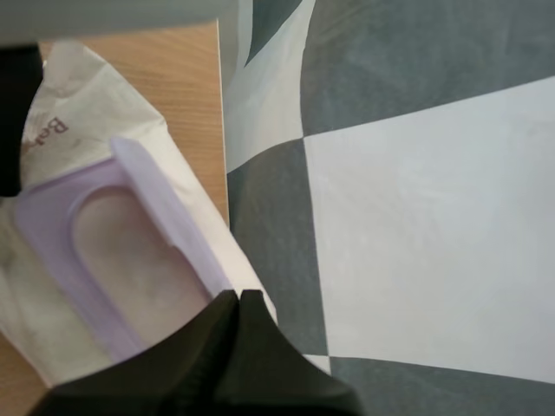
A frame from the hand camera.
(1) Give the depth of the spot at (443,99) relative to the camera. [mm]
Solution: 195 mm.
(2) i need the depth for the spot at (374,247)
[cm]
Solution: 22.1 cm or so.
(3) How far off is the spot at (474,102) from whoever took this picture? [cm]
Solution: Depth: 18.5 cm.
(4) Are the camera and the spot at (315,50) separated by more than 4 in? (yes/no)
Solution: Yes
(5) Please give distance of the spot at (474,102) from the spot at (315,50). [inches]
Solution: It's about 4.7 in.
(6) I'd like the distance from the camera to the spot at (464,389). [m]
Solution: About 0.189 m.
